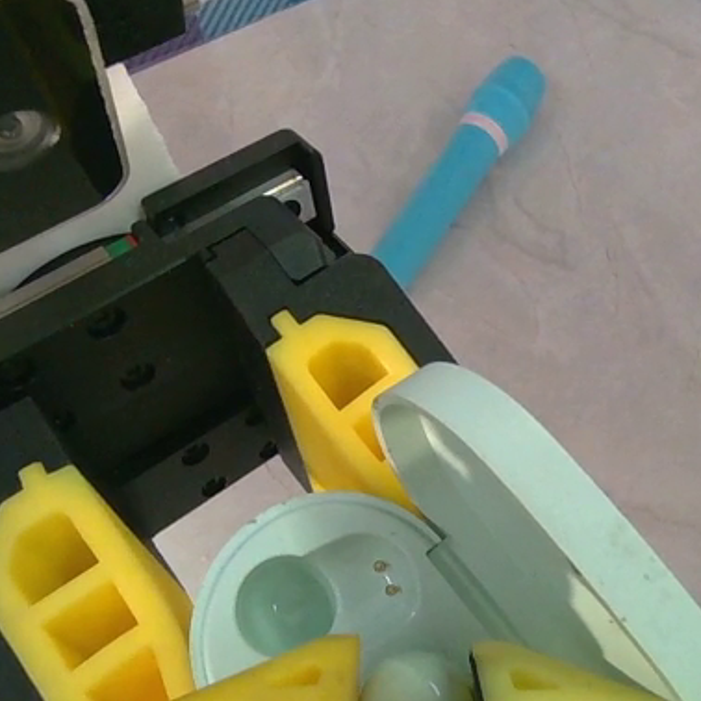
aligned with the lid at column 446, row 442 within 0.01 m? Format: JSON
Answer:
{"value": false}
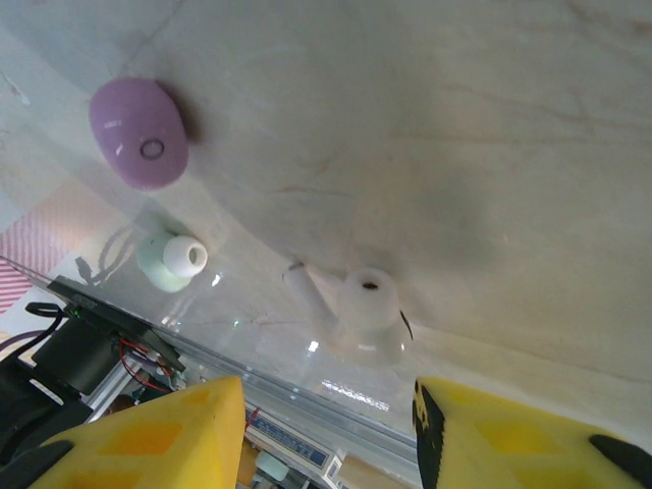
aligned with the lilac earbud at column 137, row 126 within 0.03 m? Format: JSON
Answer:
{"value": false}
